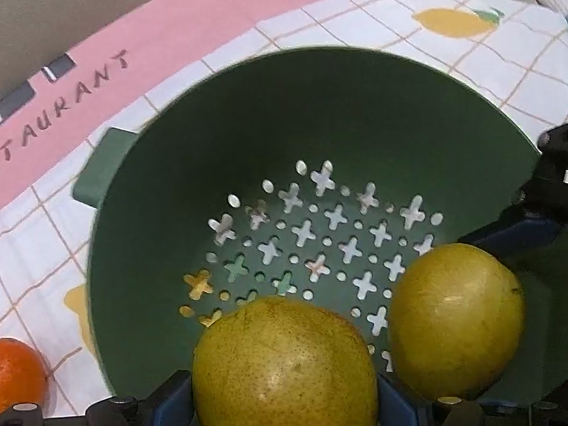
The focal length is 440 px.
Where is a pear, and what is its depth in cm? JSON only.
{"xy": [284, 393], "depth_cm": 11.7}
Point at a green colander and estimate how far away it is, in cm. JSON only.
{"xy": [167, 188], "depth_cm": 18.5}
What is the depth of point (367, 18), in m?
0.315
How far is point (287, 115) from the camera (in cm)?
20.6
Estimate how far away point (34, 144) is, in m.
0.269
